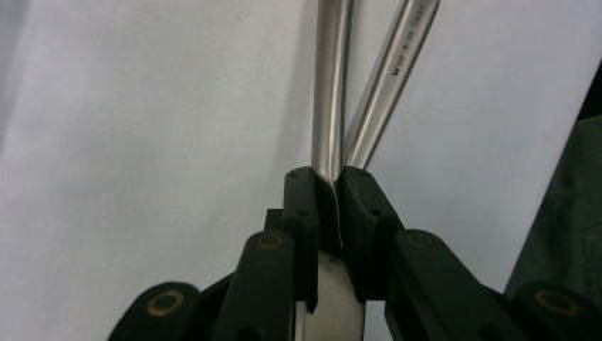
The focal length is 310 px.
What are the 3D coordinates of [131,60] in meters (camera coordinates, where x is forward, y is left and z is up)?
(0.125, 0.069, 0.045)

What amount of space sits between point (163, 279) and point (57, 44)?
0.10m

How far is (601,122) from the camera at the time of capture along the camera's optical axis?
16.1 cm

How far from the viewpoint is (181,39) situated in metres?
0.12

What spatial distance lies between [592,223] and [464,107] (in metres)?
0.12

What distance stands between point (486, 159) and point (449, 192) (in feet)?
0.07

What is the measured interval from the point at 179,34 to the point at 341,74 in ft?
0.24

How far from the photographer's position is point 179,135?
0.13m

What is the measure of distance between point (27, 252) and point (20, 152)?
0.136 feet

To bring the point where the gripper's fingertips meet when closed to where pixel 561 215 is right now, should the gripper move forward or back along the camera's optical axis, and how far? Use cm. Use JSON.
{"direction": "forward", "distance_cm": 6.1}

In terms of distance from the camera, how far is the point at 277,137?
0.413 ft

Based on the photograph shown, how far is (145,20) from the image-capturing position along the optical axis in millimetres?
124

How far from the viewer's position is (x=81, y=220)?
5.02 inches

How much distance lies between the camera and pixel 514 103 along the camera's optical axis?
0.411ft

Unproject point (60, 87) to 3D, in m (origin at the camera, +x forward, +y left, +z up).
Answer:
(0.125, 0.099, 0.034)

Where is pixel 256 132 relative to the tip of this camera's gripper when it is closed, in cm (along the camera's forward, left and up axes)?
(1.2, 2.8, 2.3)

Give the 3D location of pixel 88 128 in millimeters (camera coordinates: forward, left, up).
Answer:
(126, 87, 17)

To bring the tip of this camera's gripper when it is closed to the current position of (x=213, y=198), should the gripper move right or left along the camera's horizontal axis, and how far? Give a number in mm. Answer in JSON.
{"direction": "left", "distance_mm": 46}

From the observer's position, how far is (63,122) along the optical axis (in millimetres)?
126

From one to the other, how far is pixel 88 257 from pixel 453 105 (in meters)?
0.16

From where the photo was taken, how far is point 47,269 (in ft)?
0.42

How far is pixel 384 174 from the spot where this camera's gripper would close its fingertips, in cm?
2.9
